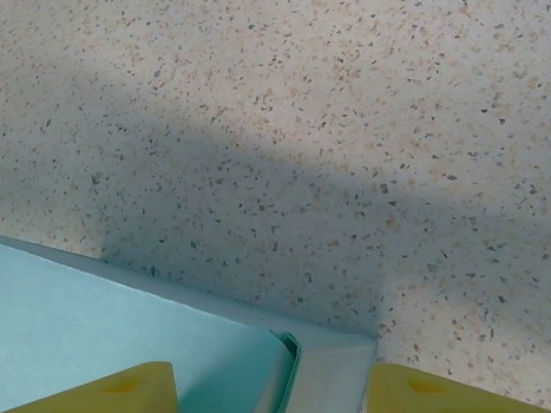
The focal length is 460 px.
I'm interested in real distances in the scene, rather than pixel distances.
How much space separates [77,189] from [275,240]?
0.134 metres

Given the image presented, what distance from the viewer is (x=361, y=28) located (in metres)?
0.231

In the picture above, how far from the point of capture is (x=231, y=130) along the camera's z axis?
0.244 metres

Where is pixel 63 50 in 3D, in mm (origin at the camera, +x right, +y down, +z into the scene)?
(-146, -107, 313)

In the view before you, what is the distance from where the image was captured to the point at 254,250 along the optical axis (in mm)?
221

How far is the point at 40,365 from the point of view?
11.0 centimetres

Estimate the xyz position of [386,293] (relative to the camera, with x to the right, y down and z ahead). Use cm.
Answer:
(4.6, 3.6, 19.4)

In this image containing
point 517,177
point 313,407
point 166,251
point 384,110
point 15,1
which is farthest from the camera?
point 15,1

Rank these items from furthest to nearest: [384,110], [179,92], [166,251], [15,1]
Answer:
[15,1] → [179,92] → [166,251] → [384,110]

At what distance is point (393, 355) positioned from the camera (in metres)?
0.187

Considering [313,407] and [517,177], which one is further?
[517,177]

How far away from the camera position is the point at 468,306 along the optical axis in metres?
0.182

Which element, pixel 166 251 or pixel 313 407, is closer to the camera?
pixel 313 407

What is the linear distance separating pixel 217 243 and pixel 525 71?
0.518 feet

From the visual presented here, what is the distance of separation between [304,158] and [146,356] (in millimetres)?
142

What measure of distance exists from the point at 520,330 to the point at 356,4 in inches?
6.69

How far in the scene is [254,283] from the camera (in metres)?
0.217

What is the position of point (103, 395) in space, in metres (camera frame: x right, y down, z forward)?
(-0.029, 0.031, 0.075)

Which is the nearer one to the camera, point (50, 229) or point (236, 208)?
point (236, 208)

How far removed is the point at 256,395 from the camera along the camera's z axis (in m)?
0.089

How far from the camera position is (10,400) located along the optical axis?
10.8cm

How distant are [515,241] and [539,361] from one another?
45 mm

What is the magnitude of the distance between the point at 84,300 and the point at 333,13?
19.2cm
